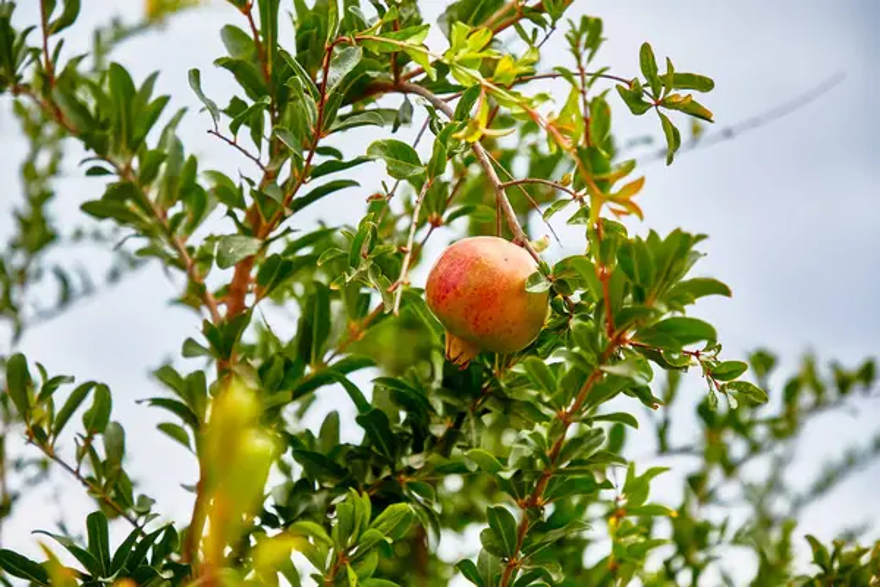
Along the depth axis, pixel x=387, y=486 lies beyond the ripening pomegranate near x=484, y=298 by 18.0 centimeters.
The estimated depth of the tree branch near x=483, y=163 from the camera is 104.5 centimeters.
Relative to the camera, the green leaf near x=687, y=329 sits at a depth of 96.9 centimeters.
